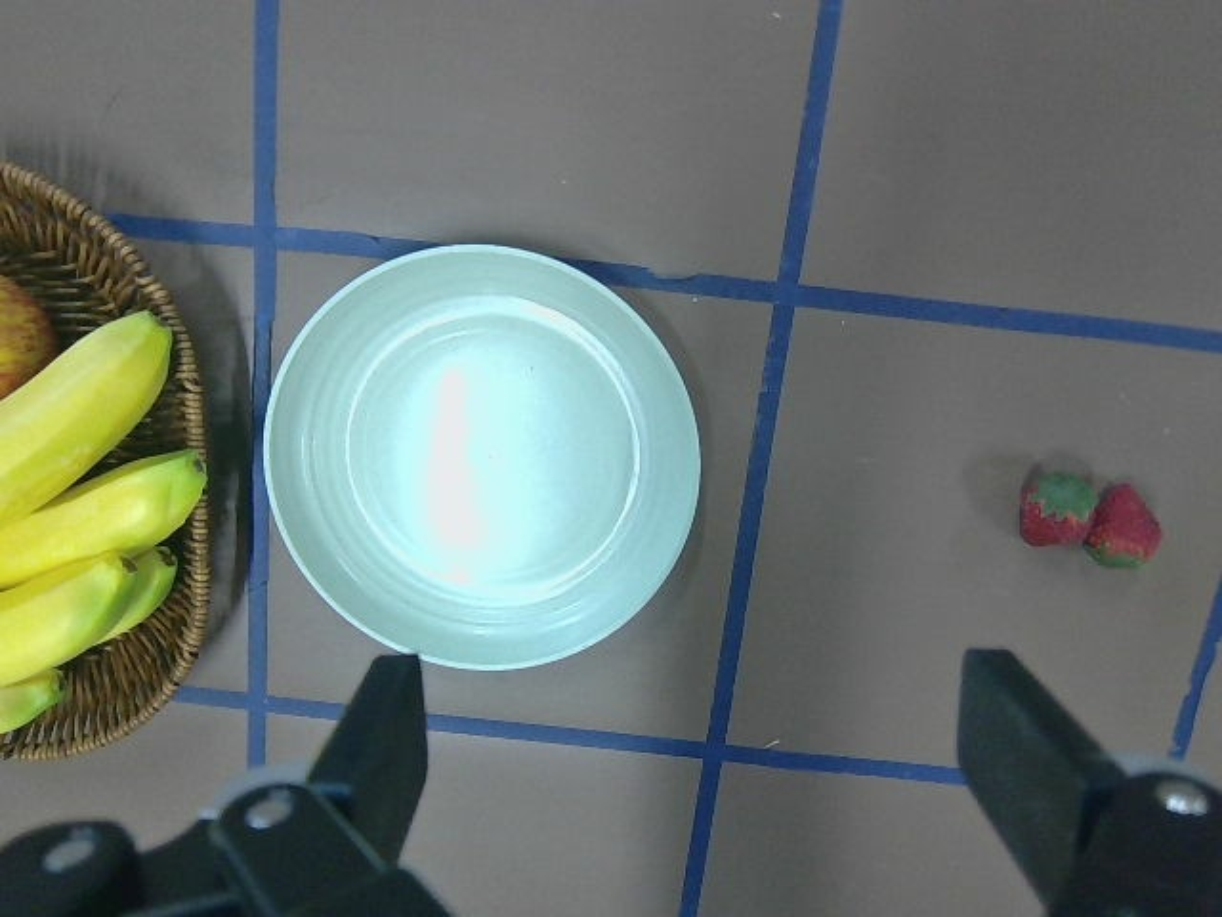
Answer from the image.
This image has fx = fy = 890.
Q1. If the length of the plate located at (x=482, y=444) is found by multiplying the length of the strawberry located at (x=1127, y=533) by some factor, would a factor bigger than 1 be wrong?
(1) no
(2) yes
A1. 1

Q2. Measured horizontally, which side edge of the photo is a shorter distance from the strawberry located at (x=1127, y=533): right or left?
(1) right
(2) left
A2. 1

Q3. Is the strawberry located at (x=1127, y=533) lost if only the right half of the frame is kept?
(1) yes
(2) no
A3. 2

